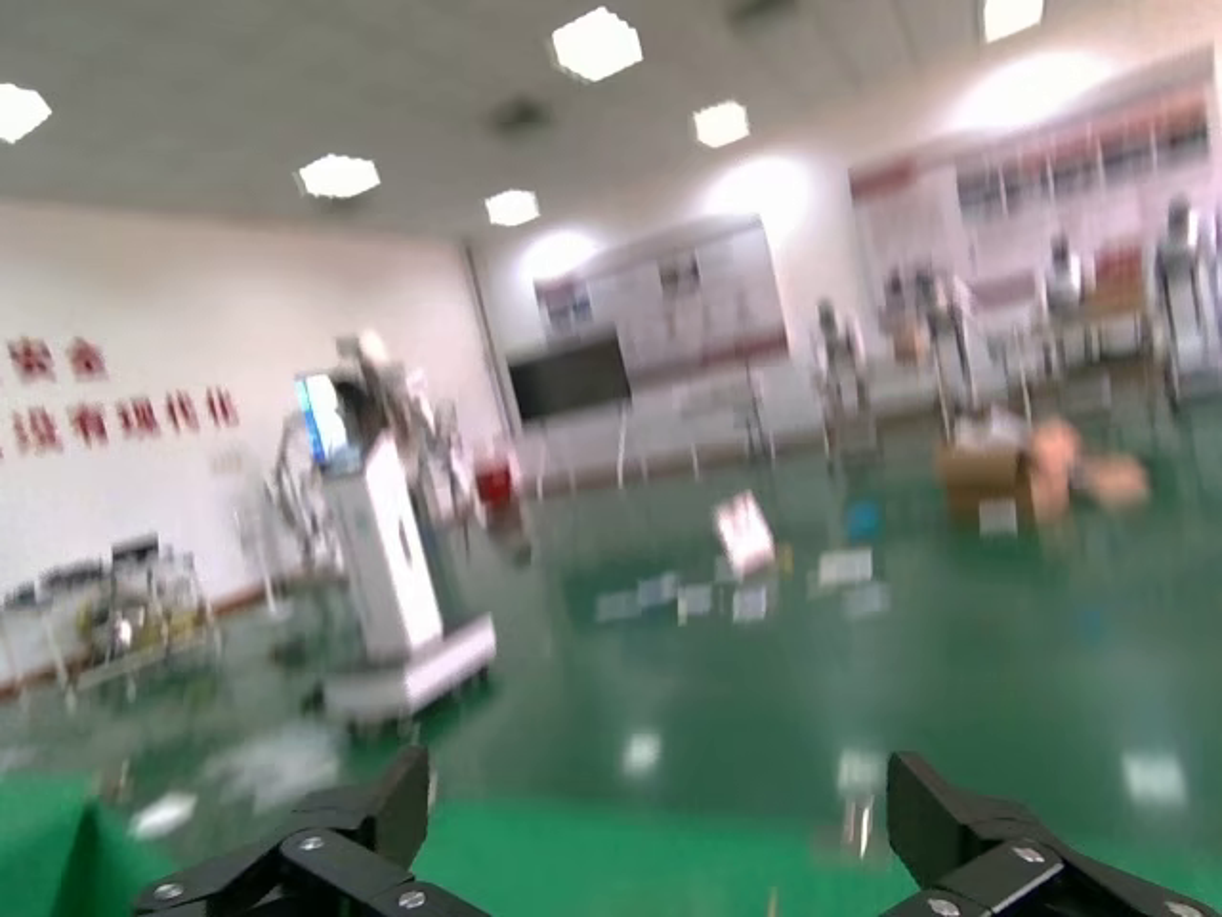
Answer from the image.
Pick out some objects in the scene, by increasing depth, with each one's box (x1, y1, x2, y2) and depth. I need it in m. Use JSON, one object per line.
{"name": "white robot with screen", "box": [296, 336, 496, 726], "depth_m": 3.212}
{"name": "cardboard box", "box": [936, 445, 1069, 527], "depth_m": 3.902}
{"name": "ceiling light", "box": [552, 8, 643, 82], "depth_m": 5.330}
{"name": "cardboard box", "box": [1085, 279, 1146, 319], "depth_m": 5.785}
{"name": "cardboard box", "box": [892, 321, 930, 365], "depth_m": 6.354}
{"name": "ceiling light", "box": [298, 155, 380, 199], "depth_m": 6.423}
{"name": "ceiling light", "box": [693, 101, 750, 149], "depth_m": 7.007}
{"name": "wall poster board", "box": [537, 218, 789, 390], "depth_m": 7.791}
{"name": "ceiling light", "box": [485, 189, 540, 227], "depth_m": 8.012}
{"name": "black monitor", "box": [510, 336, 632, 424], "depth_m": 8.180}

